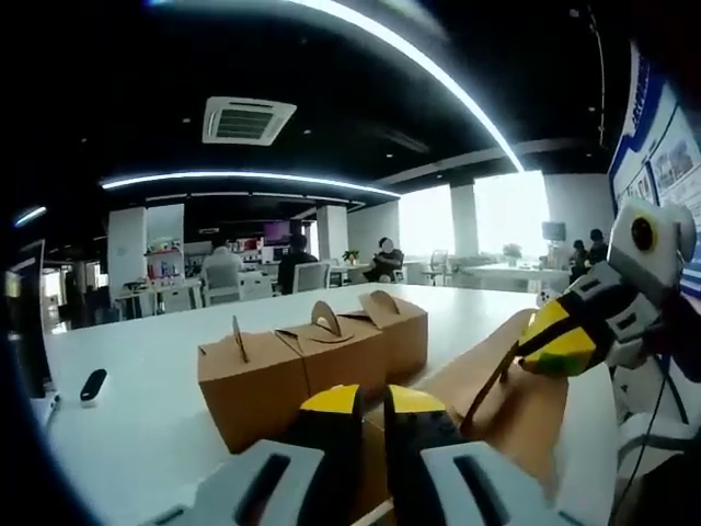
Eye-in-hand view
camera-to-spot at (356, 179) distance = 450 centimeters.
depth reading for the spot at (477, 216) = 409 centimeters.
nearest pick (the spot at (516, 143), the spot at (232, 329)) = The spot at (232, 329).
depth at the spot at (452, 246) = 451 centimeters.
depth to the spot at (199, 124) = 161 centimeters.
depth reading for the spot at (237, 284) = 237 centimeters.
